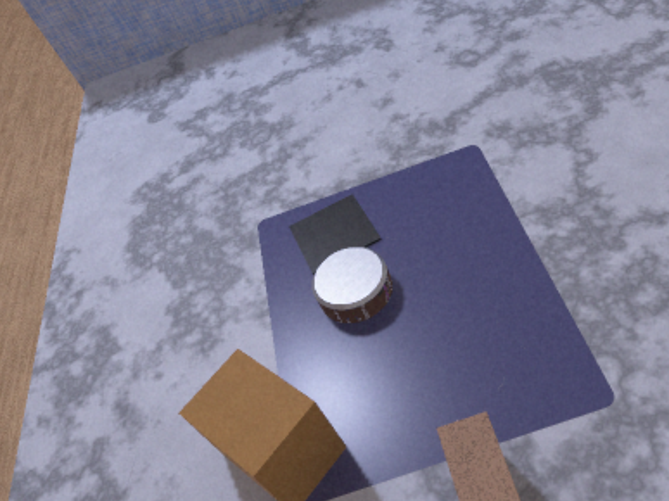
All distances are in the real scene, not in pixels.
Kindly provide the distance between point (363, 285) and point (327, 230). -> 14 cm.
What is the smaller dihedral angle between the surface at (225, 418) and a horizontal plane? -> 0 deg.
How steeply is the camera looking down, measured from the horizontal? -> 46 deg.
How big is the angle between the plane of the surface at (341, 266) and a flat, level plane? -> 0 deg.
